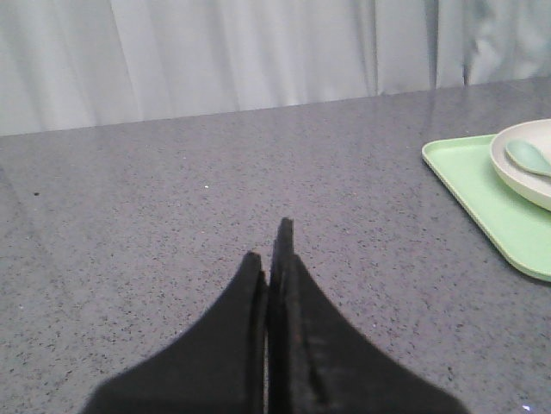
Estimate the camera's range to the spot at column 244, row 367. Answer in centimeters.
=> The camera sees the spot at column 244, row 367 at a depth of 6 cm.
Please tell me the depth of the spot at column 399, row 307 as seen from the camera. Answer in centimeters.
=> The camera is separated from the spot at column 399, row 307 by 34 cm.
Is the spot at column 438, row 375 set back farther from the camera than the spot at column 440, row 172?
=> Nope.
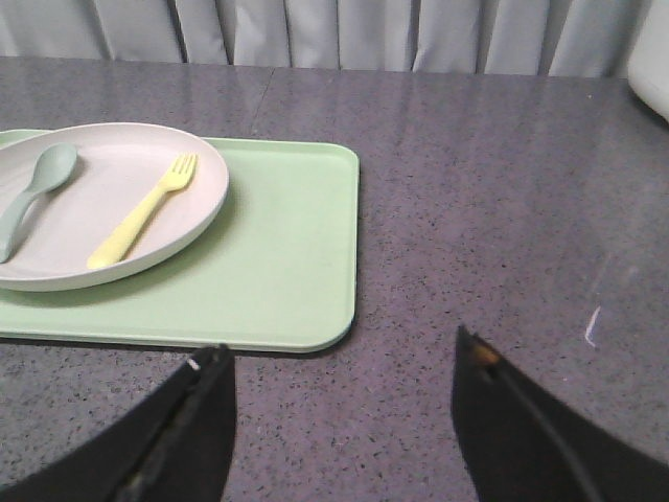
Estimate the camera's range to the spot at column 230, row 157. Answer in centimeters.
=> The camera sees the spot at column 230, row 157 at a depth of 52 cm.
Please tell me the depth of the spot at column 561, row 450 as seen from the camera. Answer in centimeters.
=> The camera is separated from the spot at column 561, row 450 by 7 cm.
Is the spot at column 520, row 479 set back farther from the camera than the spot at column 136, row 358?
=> Nope.
